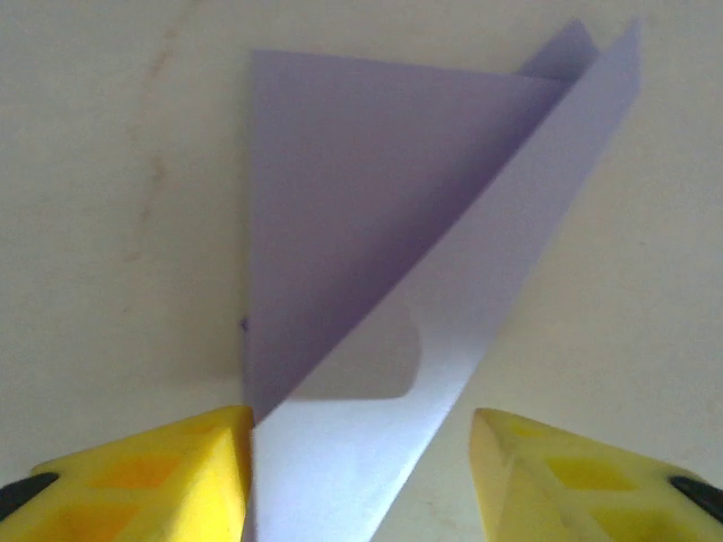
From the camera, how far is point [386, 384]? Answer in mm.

107 millimetres.

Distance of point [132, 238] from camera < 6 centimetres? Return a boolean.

False

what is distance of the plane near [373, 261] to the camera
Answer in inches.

4 inches.

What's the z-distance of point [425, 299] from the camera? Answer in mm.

104 millimetres.

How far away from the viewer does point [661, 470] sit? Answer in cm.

7 centimetres.

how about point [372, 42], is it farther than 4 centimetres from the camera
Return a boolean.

True

